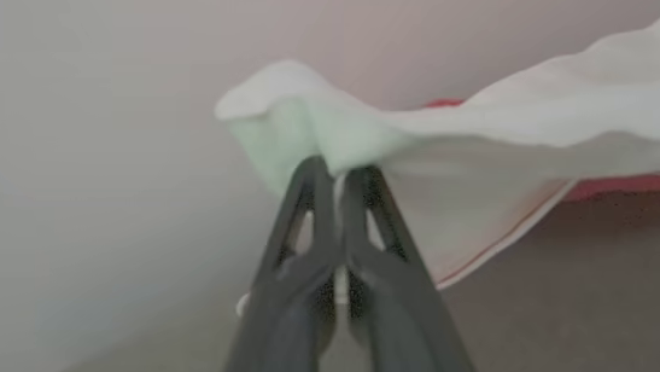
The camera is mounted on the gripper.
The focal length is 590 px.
Camera-to-surface at (223, 232) range? Use cm.

It's roughly 48.4 cm from the lens.

Range to the surface at (60, 45)? Use cm.

Approximately 35.1 cm.

Which is nearer in depth, the surface at (634, 306) or the surface at (30, 193)?

It looks like the surface at (634, 306) is nearer.

